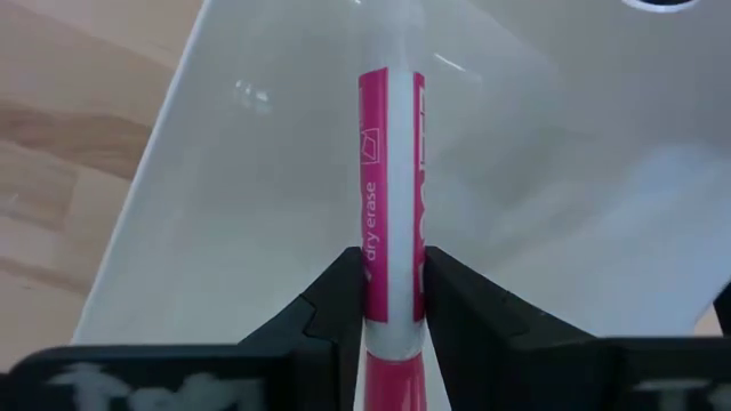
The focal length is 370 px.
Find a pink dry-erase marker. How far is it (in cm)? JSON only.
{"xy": [391, 194], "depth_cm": 8.9}
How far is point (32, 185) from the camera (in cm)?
13.3
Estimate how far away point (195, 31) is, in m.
0.126
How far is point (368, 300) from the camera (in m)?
0.092
